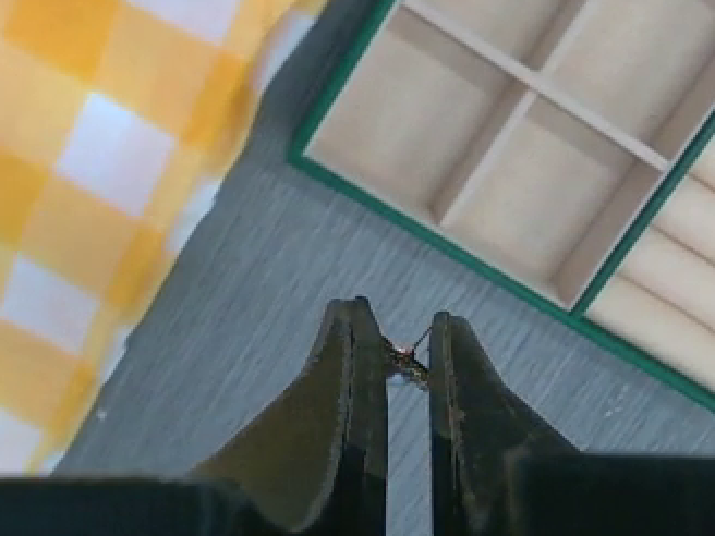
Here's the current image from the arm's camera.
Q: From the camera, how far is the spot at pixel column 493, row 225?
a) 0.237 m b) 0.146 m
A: a) 0.237 m
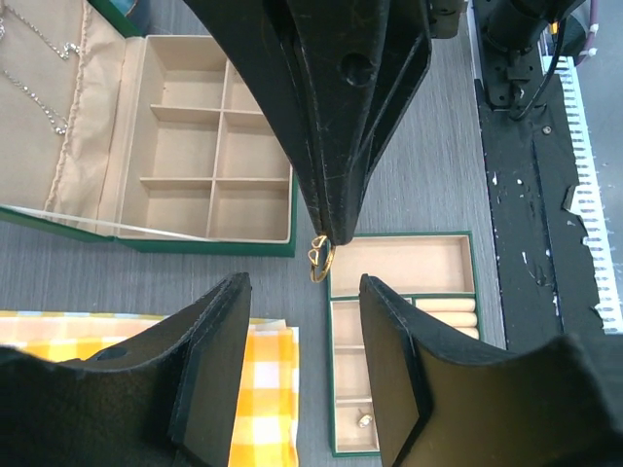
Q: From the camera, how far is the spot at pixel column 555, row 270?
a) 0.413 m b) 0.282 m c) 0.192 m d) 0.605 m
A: a) 0.413 m
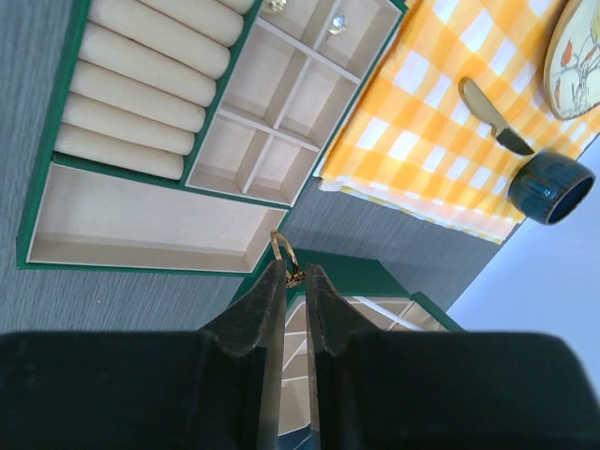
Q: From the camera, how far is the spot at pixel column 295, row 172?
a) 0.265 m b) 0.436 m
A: a) 0.265 m
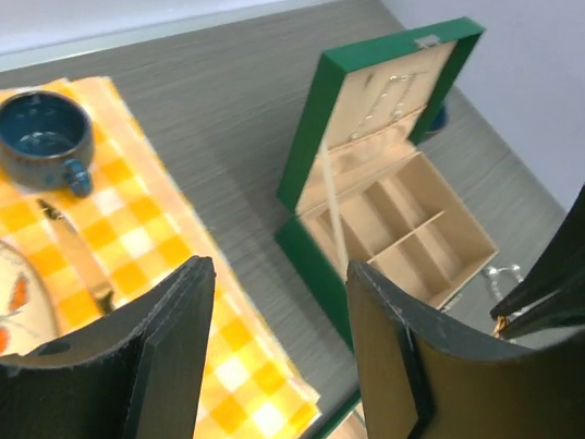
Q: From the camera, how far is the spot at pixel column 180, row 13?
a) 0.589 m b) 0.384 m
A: a) 0.589 m
